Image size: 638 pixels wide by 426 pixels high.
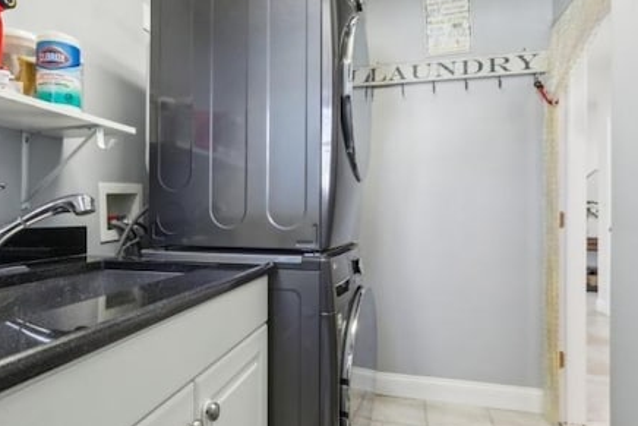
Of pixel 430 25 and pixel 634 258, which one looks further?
pixel 430 25

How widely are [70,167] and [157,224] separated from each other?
35 cm

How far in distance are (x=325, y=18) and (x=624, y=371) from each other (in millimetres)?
1260

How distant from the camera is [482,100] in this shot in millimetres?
2679

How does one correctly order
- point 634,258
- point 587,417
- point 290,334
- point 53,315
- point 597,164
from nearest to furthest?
point 53,315 < point 634,258 < point 290,334 < point 587,417 < point 597,164

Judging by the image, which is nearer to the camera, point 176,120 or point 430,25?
point 176,120

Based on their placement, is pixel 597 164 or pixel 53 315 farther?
pixel 597 164

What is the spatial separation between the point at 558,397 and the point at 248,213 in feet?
6.80

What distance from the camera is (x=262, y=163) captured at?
1423 mm

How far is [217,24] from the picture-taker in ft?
4.81

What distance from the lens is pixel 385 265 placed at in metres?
2.83

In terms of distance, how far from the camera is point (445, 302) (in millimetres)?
2763

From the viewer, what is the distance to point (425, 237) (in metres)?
2.79

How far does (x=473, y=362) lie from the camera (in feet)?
8.96

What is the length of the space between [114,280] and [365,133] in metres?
1.18

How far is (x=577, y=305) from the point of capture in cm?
243

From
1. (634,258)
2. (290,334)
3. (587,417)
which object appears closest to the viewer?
(634,258)

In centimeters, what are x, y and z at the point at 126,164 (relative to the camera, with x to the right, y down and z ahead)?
(-80, -20, 177)

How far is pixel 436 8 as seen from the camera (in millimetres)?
2733

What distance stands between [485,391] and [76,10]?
2821 mm

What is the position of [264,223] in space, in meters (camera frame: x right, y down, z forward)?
(-0.18, 0.03, 1.42)

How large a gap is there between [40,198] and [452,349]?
2371mm

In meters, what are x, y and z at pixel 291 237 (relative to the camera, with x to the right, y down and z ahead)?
(-0.09, 0.08, 1.39)
